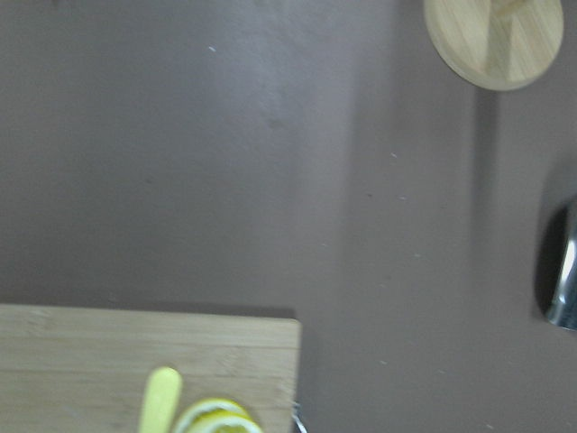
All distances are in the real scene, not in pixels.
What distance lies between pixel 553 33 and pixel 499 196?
17.1 cm

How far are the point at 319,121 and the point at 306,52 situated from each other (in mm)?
61

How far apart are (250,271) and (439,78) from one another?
0.245 meters

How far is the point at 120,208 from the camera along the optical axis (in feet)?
1.071

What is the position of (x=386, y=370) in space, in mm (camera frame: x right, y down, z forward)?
(82, 131, 352)

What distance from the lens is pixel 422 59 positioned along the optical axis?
1.249 feet

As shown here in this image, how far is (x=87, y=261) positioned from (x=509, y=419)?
15.11 inches

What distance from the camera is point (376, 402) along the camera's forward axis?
349 mm

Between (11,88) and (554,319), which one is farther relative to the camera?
(554,319)

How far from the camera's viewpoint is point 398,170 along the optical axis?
0.365 meters

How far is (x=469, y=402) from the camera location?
36.4 cm

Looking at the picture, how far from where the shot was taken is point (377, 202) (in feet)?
1.177

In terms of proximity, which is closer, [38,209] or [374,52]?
[38,209]

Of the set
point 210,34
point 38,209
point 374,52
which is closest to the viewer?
point 38,209

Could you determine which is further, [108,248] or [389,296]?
[389,296]

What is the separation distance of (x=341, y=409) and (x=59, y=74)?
1.151ft

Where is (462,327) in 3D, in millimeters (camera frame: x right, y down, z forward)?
(153, 99, 367)

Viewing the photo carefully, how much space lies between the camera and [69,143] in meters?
0.323

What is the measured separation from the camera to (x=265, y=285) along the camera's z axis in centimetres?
33.9

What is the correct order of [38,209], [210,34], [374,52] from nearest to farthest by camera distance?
[38,209], [210,34], [374,52]

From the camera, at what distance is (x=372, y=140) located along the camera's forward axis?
363 mm

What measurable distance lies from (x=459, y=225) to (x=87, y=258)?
1.026 feet

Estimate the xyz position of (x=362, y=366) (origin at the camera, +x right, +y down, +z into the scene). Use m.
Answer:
(0.061, 0.127, 0.348)
